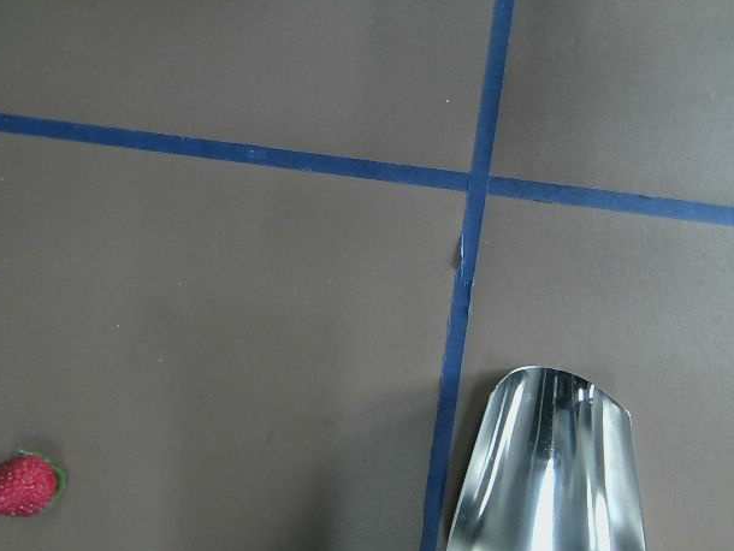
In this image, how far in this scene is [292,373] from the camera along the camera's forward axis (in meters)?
0.30

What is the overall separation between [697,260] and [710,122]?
73 millimetres

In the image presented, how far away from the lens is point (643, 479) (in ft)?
0.97

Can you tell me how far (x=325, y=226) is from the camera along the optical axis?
300 millimetres

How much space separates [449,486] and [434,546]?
3.4 cm

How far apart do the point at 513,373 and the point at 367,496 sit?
0.10 meters

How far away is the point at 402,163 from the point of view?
29.8 centimetres

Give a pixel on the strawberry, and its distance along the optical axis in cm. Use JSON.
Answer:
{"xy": [23, 485], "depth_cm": 29.3}

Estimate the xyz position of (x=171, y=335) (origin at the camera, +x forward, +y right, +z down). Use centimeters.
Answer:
(30.4, -10.6, 3.2)

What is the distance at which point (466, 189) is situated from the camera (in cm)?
29.7

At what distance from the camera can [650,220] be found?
29.4cm

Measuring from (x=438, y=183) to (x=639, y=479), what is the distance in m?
0.19

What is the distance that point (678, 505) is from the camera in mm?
296

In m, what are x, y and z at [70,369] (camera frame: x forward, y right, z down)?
(0.306, -0.163, 0.052)

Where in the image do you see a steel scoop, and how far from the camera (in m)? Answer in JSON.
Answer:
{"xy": [550, 470], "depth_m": 0.285}

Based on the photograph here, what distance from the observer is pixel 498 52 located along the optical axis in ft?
0.97
